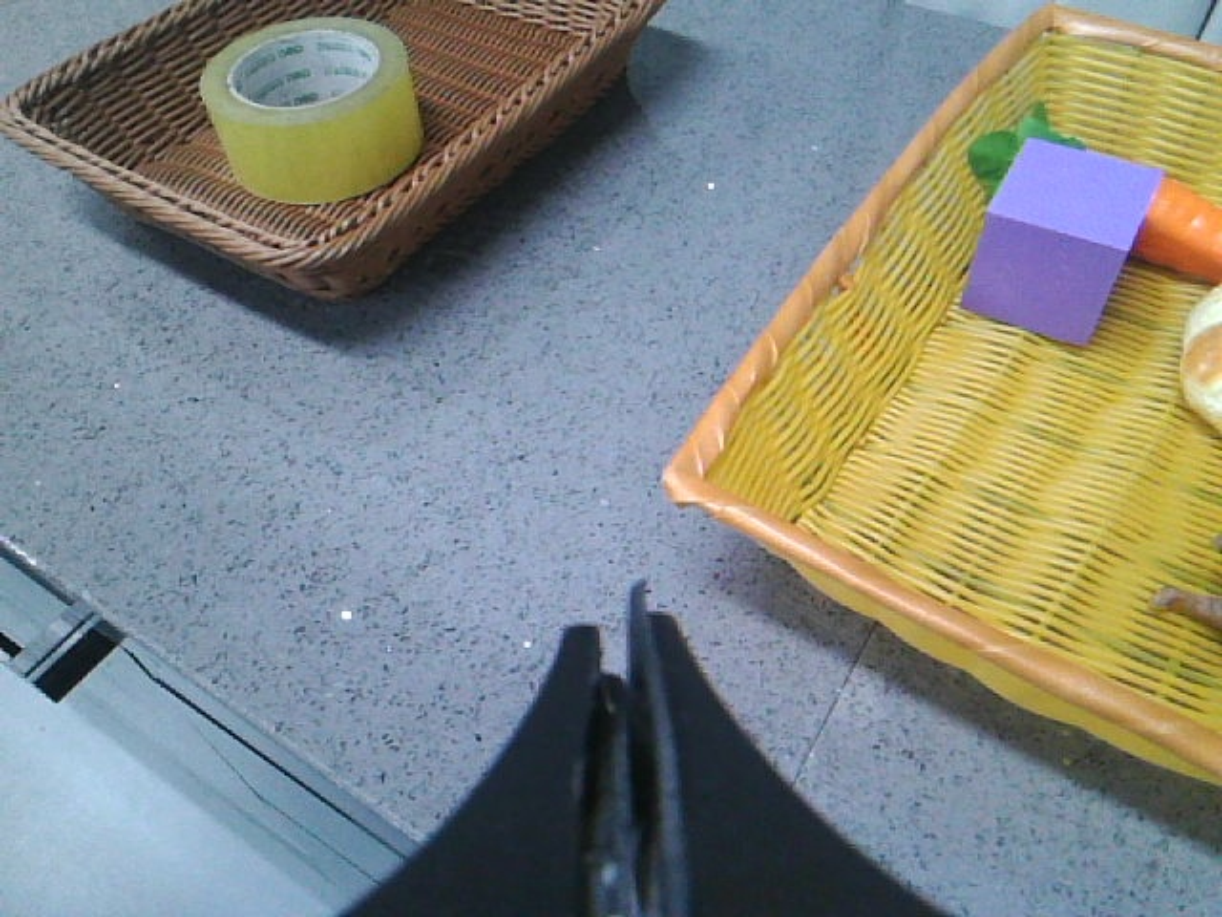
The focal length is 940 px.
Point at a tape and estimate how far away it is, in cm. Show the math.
Position in the image: (346, 134)
Edge pixels: (219, 131), (413, 88)
Span in pixels = √((413 − 219)² + (131 − 88)²) = 199 px
Actual span ≈ 10.3 cm
Distance = focal length × actual span / span in pixels = 940 × 10.3 / 199 = 48.7 cm
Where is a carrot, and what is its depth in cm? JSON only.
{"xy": [1180, 230], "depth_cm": 44.2}
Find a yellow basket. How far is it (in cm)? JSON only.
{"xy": [990, 486], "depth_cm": 38.7}
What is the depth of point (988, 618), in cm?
34.7
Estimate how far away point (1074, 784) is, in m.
0.32
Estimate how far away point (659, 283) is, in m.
0.49
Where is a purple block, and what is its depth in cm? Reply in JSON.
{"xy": [1066, 211], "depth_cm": 40.5}
